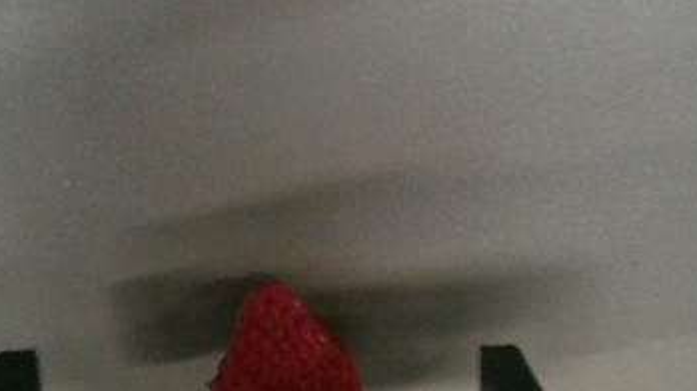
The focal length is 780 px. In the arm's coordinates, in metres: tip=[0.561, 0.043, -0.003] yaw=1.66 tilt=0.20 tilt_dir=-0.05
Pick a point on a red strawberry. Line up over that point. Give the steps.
Red strawberry: pixel (288, 386)
Where the gripper would land: (261, 363)
Error right in the picture ≈ 0.005 m
Error up in the picture ≈ 0.005 m (measured parallel to the ground, though from here the point appears below the landing spot)
Picture right, in the arm's axes = (cos(yaw), sin(yaw)) = (cos(1.66), sin(1.66)) = (-0.089, 0.996)
Picture up, in the arm's axes = (-sin(yaw), cos(yaw)) = (-0.996, -0.089)
Move = error right × picture right + error up × picture up = 0.005 × (-0.089, 0.996) + 0.005 × (-0.996, -0.089) = (-0.005, 0.005) m
Goal = tip + move = (0.561, 0.043) + (-0.005, 0.005) = (0.556, 0.048) m
Distance to move = √((-0.005)² + 0.005²) = 0.007 m
Lined up before the move (within 0.02 m)? 0.007 < 0.02, so yes
